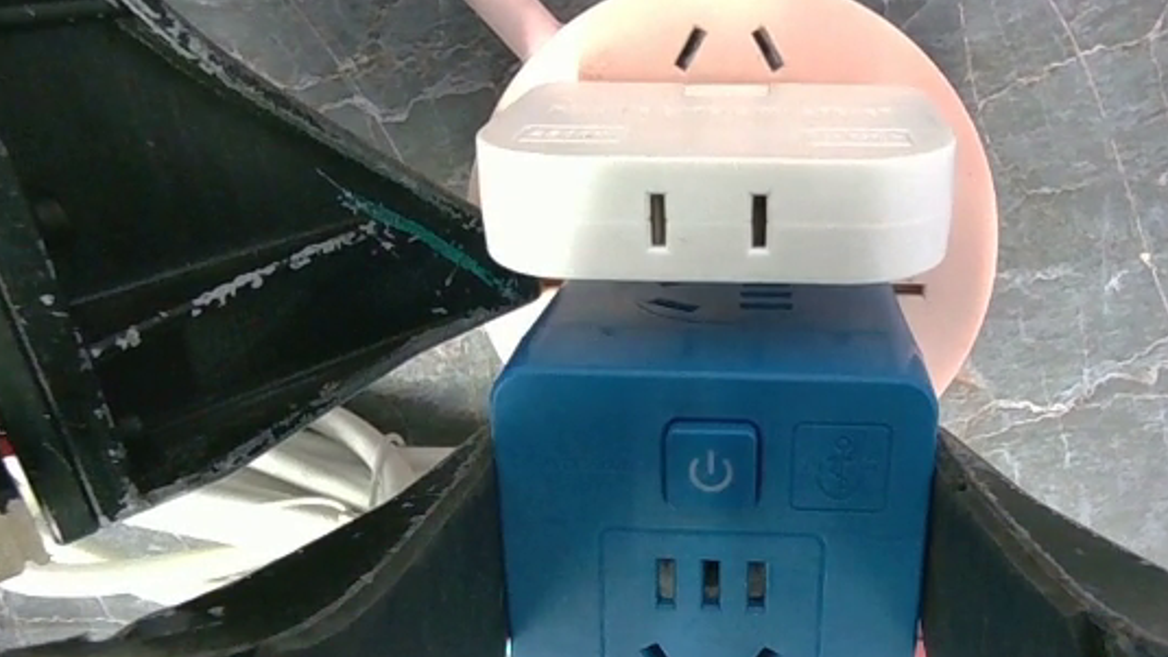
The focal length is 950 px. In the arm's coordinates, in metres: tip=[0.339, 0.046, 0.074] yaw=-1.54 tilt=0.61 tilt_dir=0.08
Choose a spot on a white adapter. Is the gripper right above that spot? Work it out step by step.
White adapter: at (658, 182)
Going straight down, the gripper lands at: (716, 445)
Error right in the image: about -0.007 m
Error up in the image: about 0.043 m
Image right, in the arm's axes = (cos(yaw), sin(yaw)) = (cos(-1.54), sin(-1.54)) = (0.031, -1.000)
Image up, in the arm's axes = (-sin(yaw), cos(yaw)) = (1.000, 0.031)
Move = error right * image right + error up * image up = -0.007 * (0.031, -1.000) + 0.043 * (1.000, 0.031) = (0.043, 0.008) m
Goal = tip + move = (0.339, 0.046) + (0.043, 0.008) = (0.382, 0.054) m
Distance to move = sqrt(0.043^2 + 0.008^2) = 0.044 m
Lined up (within 0.02 m)? 0.044 >= 0.02, so no
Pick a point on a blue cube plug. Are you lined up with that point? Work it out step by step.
Blue cube plug: at (714, 411)
Going straight down, the gripper lands at: (716, 445)
Error right in the image: about 0.000 m
Error up in the image: about 0.014 m
Image right, in the arm's axes = (cos(yaw), sin(yaw)) = (cos(-1.54), sin(-1.54)) = (0.031, -1.000)
Image up, in the arm's axes = (-sin(yaw), cos(yaw)) = (1.000, 0.031)
Move = error right * image right + error up * image up = 0.000 * (0.031, -1.000) + 0.014 * (1.000, 0.031) = (0.014, 0.000) m
Goal = tip + move = (0.339, 0.046) + (0.014, 0.000) = (0.353, 0.046) m
Distance to move = sqrt(0.014^2 + 0.000^2) = 0.014 m
Lined up (within 0.02 m)? 0.014 < 0.02, so yes
